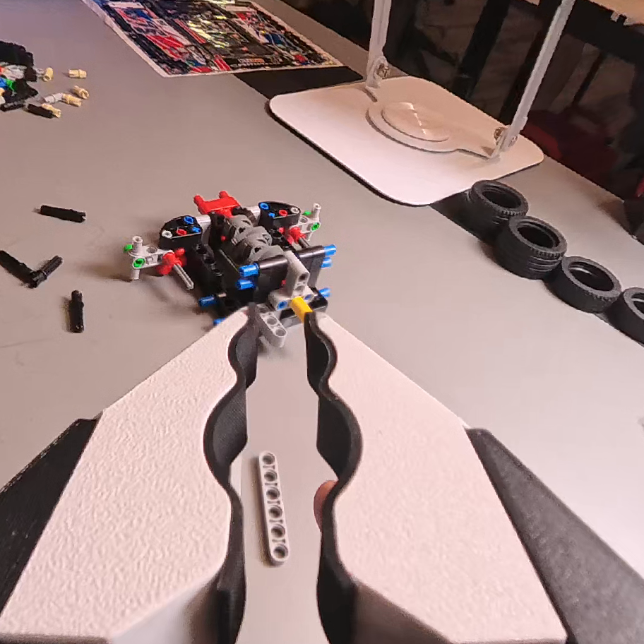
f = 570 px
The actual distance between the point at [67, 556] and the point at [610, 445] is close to 29 centimeters.
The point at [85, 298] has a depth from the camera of 27 centimeters.
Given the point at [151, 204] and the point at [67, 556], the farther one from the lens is the point at [151, 204].
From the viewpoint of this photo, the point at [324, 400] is 10 centimeters away.
